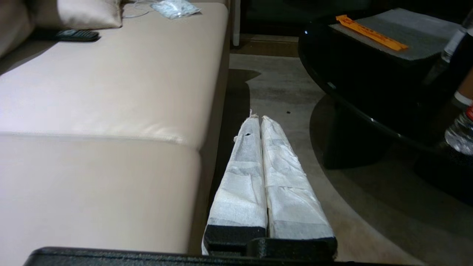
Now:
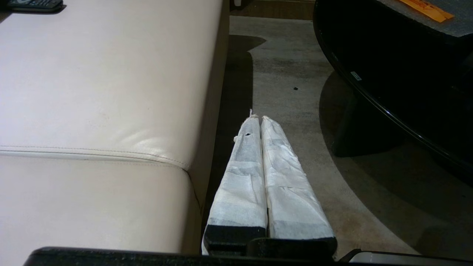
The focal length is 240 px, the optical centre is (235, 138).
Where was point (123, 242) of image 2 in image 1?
[150, 192]
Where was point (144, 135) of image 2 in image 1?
[164, 124]
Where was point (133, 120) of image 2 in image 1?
[155, 114]
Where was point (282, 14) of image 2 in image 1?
[275, 53]
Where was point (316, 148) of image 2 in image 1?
[308, 162]
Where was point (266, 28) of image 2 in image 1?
[261, 63]
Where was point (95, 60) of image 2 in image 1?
[124, 73]
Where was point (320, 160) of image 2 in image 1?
[312, 172]
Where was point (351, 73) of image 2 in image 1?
[328, 83]
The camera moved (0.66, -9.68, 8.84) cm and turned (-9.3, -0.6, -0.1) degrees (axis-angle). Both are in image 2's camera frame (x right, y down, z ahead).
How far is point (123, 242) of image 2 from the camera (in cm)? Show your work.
In image 1: (150, 192)
Lens distortion: small
With the camera's turn undone = (150, 192) rotated by (9.3, 0.6, 0.1) degrees = (155, 152)
Shift in y = 152 - 242 = -90 px
Pixels from centre = 152 - 138 = 14 px
Depth = (focal length × move down - pixels from centre × move ahead) / shift = (240 × (-9.68) - 14 × 8.84) / (-90) = (-2323.2 - 123.76) / (-90) = -2446.96 / (-90) = 27.2 cm
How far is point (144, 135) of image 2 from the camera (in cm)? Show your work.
In image 1: (164, 124)
Lens distortion: small
With the camera's turn undone = (164, 124) rotated by (9.3, 0.6, 0.1) degrees = (165, 84)
Shift in y = 84 - 135 = -51 px
Pixels from centre = 84 - 138 = -54 px
Depth = (focal length × move down - pixels from centre × move ahead) / shift = (240 × (-9.68) - (-54) × 8.84) / (-51) = (-2323.2 - (-477.36)) / (-51) = -1845.84 / (-51) = 36.2 cm
